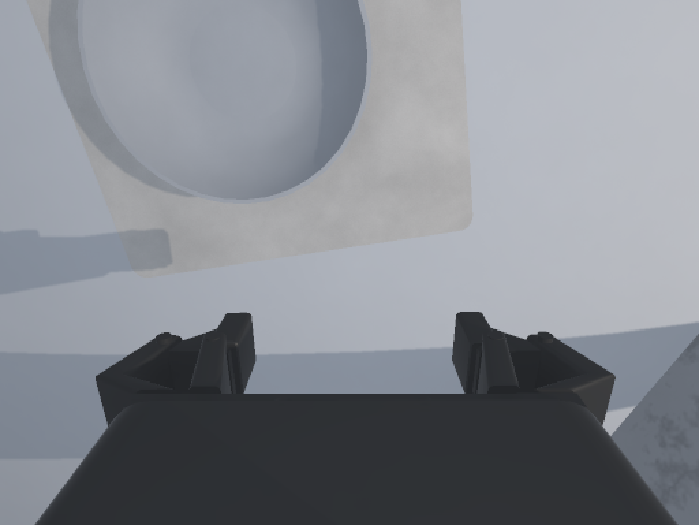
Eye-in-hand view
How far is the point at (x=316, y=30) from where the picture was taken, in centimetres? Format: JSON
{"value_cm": 27.9}

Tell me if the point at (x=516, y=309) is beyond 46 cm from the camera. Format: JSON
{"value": false}

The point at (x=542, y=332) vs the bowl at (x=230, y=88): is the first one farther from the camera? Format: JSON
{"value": false}

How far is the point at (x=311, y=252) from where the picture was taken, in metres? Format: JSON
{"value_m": 0.350}

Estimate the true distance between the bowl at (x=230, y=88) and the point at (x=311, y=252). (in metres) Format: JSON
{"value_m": 0.138}

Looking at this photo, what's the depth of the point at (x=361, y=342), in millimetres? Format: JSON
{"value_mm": 383}

